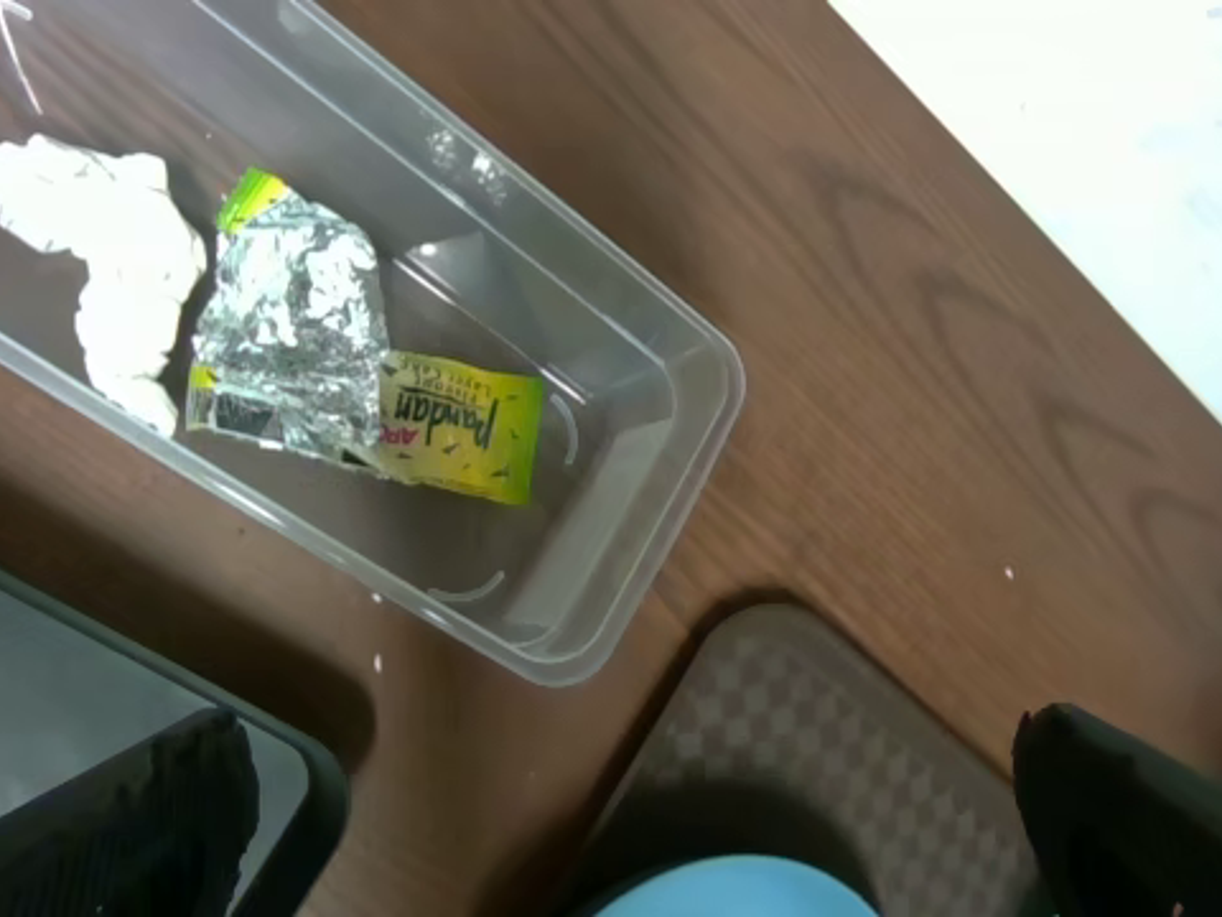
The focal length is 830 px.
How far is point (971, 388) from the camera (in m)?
0.47
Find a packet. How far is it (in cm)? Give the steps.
Position in the image: (459, 431)
Edges: (380, 412), (534, 443)
Size in the image = sqrt((534 - 380)^2 + (443 - 412)^2) = 157 px
Physical size ≈ 6.4 cm
Depth = focal length * physical size / size in the image = 830 * 6.4 / 157 = 33.8 cm
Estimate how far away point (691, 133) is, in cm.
41.8
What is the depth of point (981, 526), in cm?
46.0
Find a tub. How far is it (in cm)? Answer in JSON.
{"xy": [663, 360], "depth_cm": 30.6}
